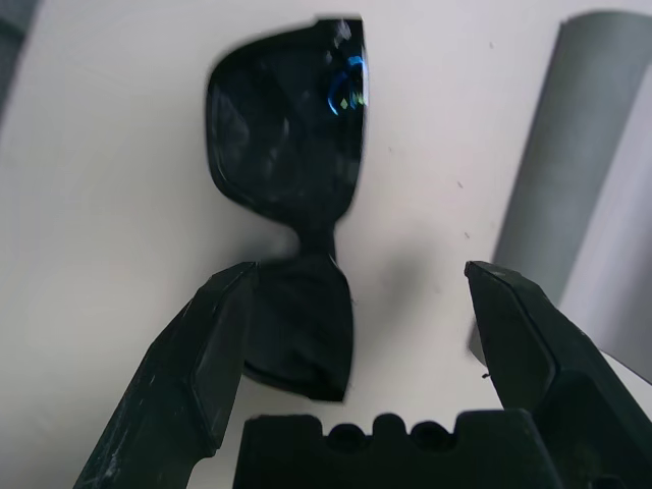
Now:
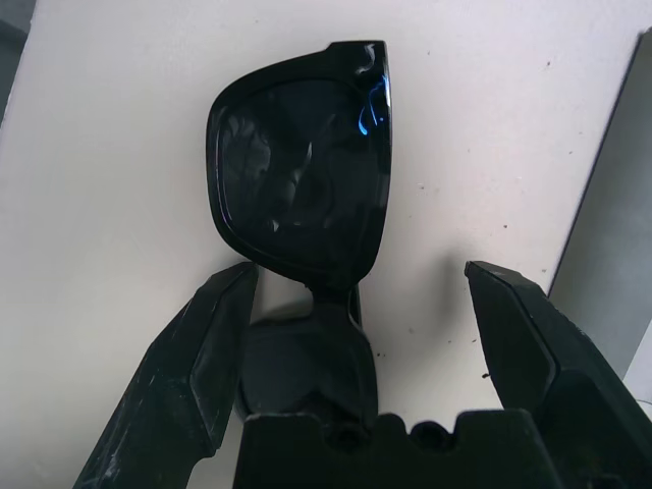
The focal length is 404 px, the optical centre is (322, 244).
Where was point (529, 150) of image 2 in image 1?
[477, 120]
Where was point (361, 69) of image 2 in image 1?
[340, 42]
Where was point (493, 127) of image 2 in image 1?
[448, 100]
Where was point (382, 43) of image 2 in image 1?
[360, 21]
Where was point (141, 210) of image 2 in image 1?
[140, 169]
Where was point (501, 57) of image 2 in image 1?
[454, 39]
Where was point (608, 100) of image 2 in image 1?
[539, 79]
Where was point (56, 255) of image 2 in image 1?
[58, 211]
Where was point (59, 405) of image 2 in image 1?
[56, 362]
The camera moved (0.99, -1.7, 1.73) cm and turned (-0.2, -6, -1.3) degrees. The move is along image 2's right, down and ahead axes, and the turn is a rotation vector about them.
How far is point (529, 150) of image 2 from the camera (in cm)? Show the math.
In image 1: (477, 120)
Lens distortion: small
With the camera's turn undone = (477, 120) rotated by (0.2, 6, 1.3) degrees = (531, 117)
Parallax in y = 117 - 150 = -33 px
Pixels from centre = 117 - 244 = -127 px
Depth = (focal length * move down - pixels from centre * move ahead) / parallax = (404 * (-1.7) - (-127) * 1.73) / (-33) = (-686.8 - (-219.71)) / (-33) = -467.09 / (-33) = 14.2 cm
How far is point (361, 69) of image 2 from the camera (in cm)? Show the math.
In image 1: (340, 42)
Lens distortion: small
With the camera's turn undone = (340, 42) rotated by (0.2, 6, 1.3) degrees = (387, 39)
Parallax in y = 39 - 69 = -30 px
Pixels from centre = 39 - 244 = -205 px
Depth = (focal length * move down - pixels from centre * move ahead) / parallax = (404 * (-1.7) - (-205) * 1.73) / (-30) = (-686.8 - (-354.65)) / (-30) = -332.15 / (-30) = 11.1 cm
